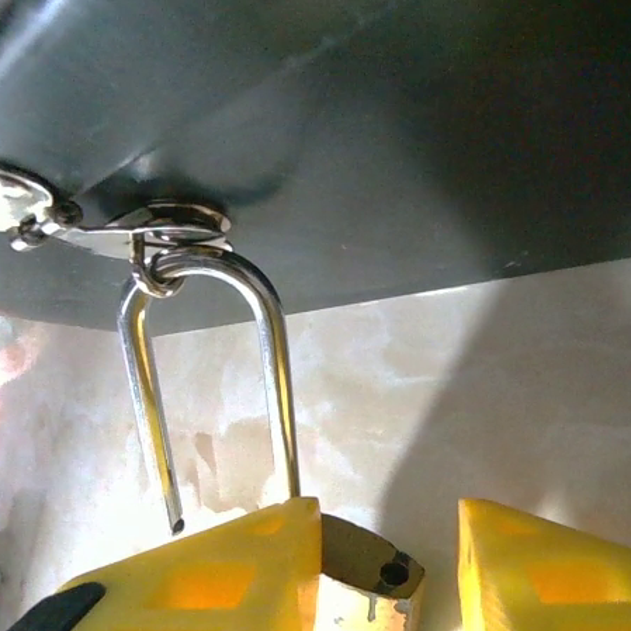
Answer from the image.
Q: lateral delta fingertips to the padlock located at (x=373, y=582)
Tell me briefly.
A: Best guess: 3 mm left.
